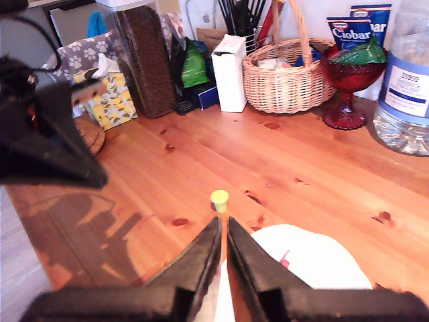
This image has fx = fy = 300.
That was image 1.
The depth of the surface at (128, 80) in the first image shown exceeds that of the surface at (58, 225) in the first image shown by 23 centimetres.
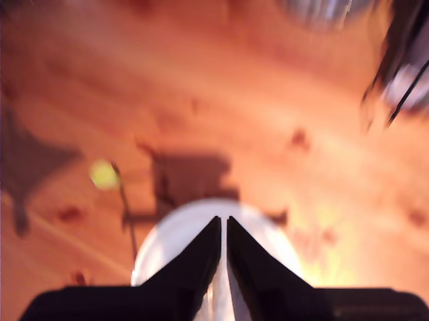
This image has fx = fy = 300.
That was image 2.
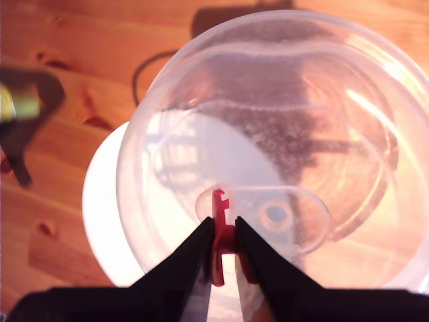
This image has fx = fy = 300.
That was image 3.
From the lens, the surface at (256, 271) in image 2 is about 9 centimetres away.
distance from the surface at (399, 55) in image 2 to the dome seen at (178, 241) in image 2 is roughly 38 centimetres
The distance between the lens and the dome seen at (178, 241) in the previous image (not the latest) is 38 centimetres.
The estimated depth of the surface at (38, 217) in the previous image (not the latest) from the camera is 43 centimetres.
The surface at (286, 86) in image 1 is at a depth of 65 centimetres.
